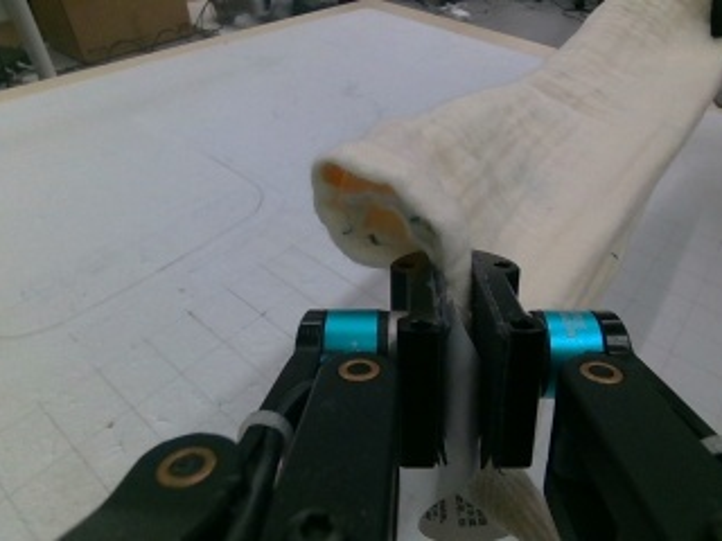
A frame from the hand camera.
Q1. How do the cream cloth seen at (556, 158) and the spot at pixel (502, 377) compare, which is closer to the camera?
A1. spot at pixel (502, 377)

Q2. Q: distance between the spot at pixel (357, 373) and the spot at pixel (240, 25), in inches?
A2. 102.7

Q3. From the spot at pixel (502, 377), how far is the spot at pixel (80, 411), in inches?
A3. 6.3

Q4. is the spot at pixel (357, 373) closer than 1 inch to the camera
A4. No.

